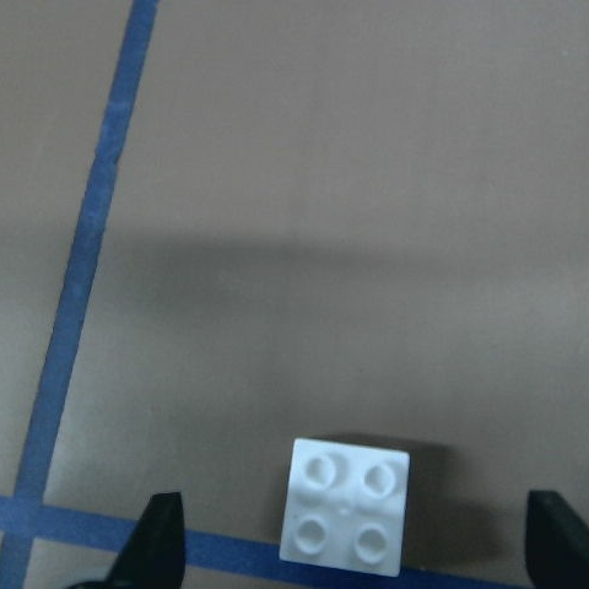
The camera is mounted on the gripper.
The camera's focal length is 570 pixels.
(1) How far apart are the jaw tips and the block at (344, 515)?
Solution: The gap is 0.3 in.
